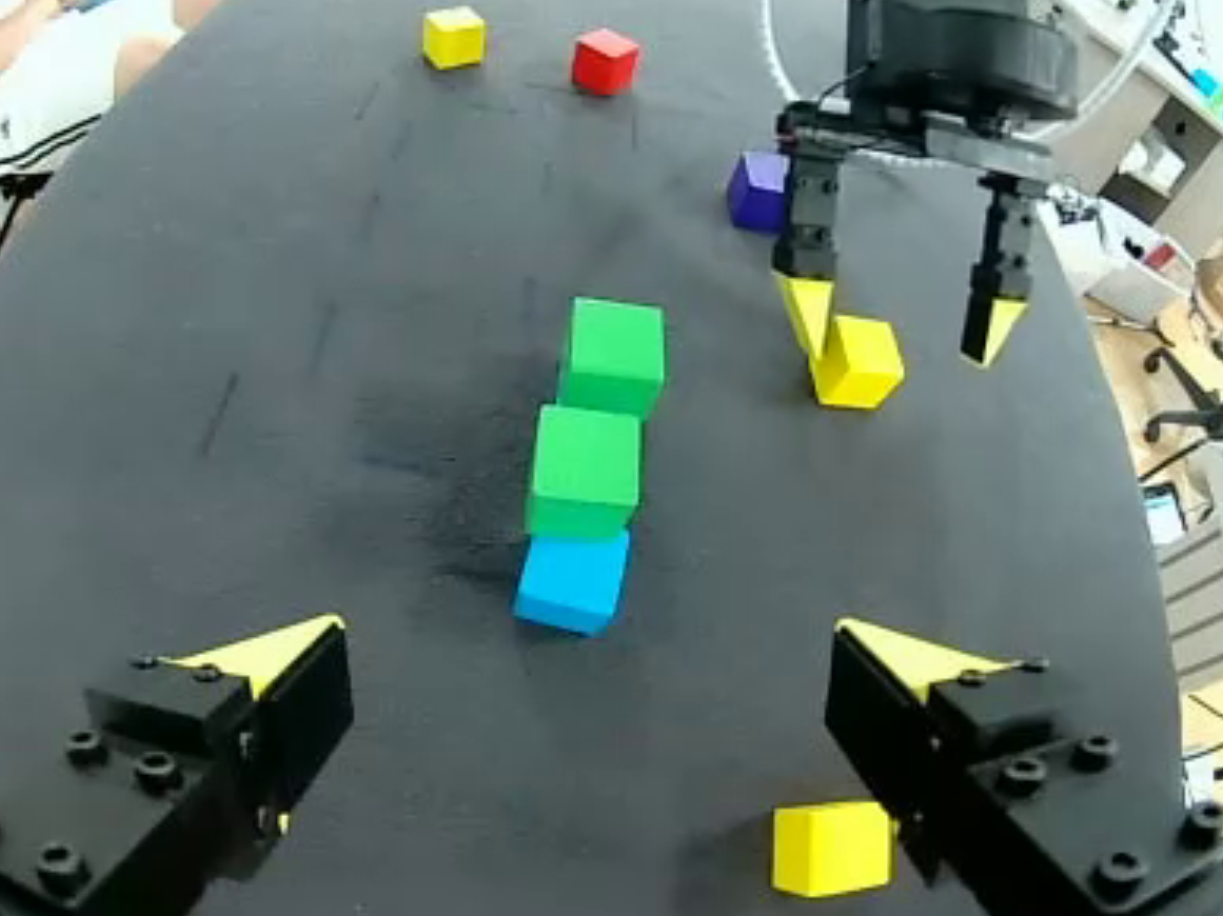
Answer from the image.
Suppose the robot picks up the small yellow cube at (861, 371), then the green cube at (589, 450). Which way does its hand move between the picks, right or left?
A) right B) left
B)
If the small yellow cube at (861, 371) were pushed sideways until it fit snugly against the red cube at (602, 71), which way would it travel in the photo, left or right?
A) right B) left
B)
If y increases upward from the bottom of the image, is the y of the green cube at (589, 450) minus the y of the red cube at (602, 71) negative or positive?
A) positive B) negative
B)
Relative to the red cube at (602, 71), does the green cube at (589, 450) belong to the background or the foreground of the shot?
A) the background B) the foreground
B)
